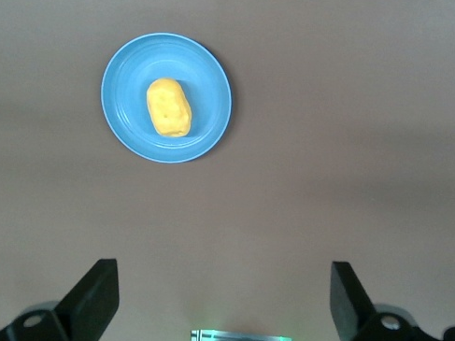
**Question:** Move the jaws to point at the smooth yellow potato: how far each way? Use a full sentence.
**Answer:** Lining up the fingers on the smooth yellow potato means moving them 10.4 cm to the left and 6.0 cm up.

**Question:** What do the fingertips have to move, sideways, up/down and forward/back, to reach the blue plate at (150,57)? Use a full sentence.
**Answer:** The displacement from the fingertips to the blue plate in the end-effector frame is 13.8 cm to the left, 13.6 cm up and 40.2 cm forward.

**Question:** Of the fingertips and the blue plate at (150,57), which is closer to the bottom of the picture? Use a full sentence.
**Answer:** The fingertips are nearer the bottom of the picture than the blue plate at (150,57).

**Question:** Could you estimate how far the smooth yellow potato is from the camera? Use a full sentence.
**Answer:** The depth of the smooth yellow potato is 52.2 cm.

